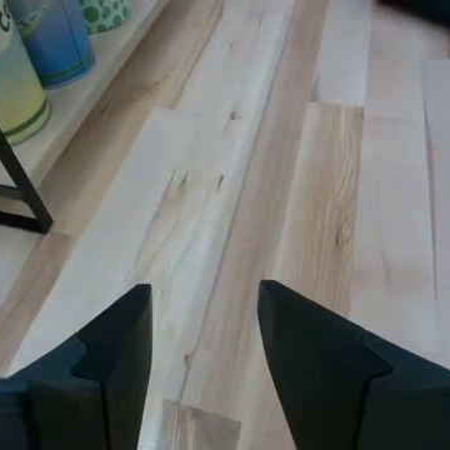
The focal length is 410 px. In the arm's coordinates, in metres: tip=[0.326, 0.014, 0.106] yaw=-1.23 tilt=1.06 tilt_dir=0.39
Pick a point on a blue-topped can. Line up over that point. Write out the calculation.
Blue-topped can: at (50, 19)
Going straight down, the gripper lands at: (211, 424)
Error right in the picture ≈ -0.094 m
Error up in the picture ≈ 0.244 m
Picture right, in the arm's axes = (cos(yaw), sin(yaw)) = (cos(-1.23), sin(-1.23)) = (0.334, -0.942)
Picture up, in the arm's axes = (-sin(yaw), cos(yaw)) = (0.942, 0.334)
Move = error right * picture right + error up * picture up = -0.094 * (0.334, -0.942) + 0.244 * (0.942, 0.334) = (0.198, 0.170) m
Target = tip + move = (0.326, 0.014) + (0.198, 0.170) = (0.524, 0.184) m
Distance to move = sqrt(0.198^2 + 0.170^2) = 0.261 m
Already lined up (within 0.02 m)? 0.261 >= 0.02, so no
